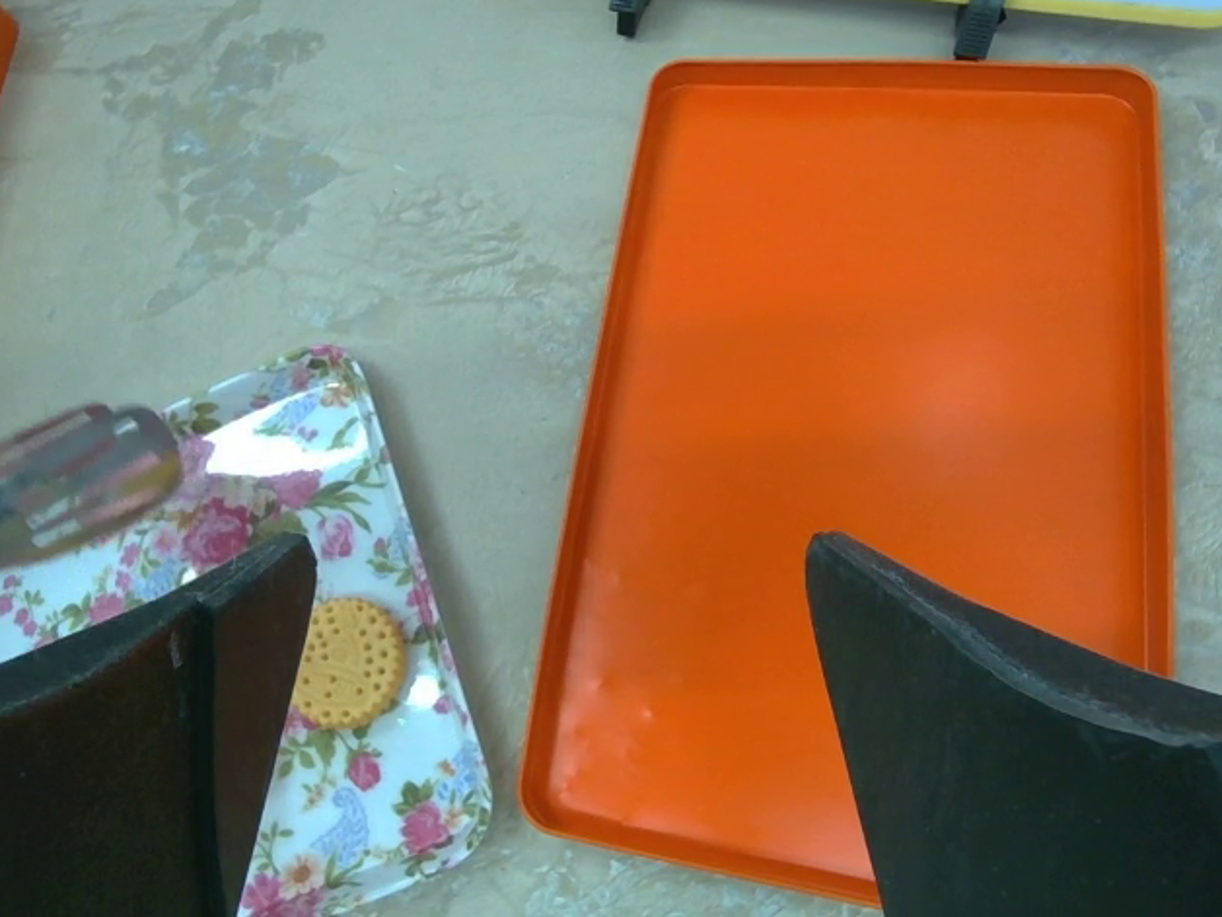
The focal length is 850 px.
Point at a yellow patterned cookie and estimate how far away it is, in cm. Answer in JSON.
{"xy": [353, 668], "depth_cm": 30.9}
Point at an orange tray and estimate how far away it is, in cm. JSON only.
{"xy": [886, 380], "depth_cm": 32.1}
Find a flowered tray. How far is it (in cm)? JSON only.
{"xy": [382, 799], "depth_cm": 30.4}
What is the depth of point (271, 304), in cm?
38.6
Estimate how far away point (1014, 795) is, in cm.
8.1
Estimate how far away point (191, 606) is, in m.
0.10
